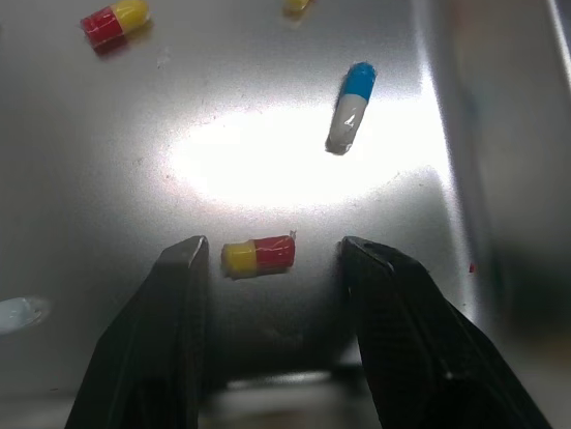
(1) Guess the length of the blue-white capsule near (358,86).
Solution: 2.4 centimetres
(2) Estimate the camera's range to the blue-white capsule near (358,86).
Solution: 10.4 centimetres
